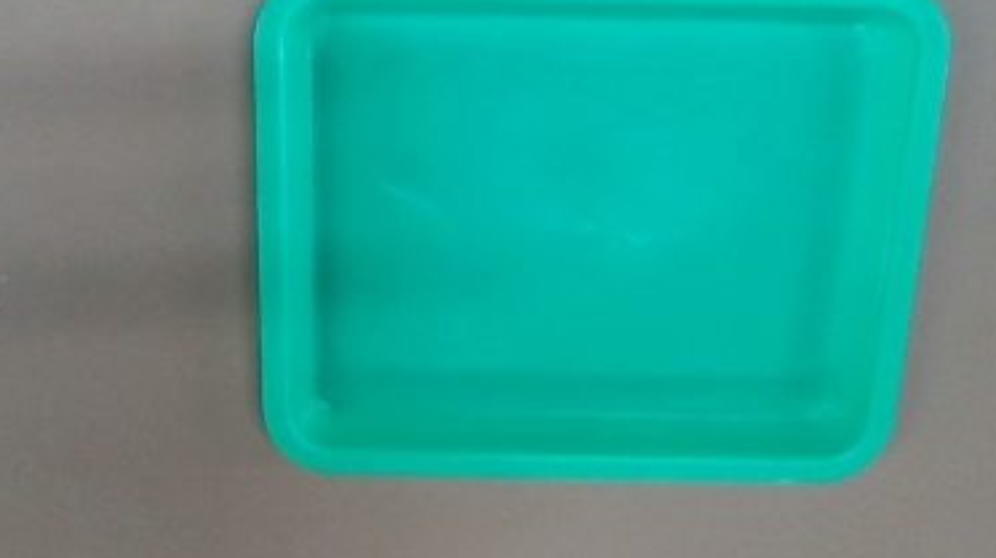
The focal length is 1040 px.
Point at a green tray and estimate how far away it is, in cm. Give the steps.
Pixel: (591, 222)
Edge pixels: (259, 218), (923, 232)
Size in pixels = sqrt((923 - 259)^2 + (232 - 218)^2) = 664 px
True size: about 33.1 cm
Distance from the camera = focal length * true size / size in pixels = 1040 * 33.1 / 664 = 51.8 cm
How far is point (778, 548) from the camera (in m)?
0.587
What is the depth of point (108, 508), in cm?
58.8
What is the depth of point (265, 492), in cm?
58.4
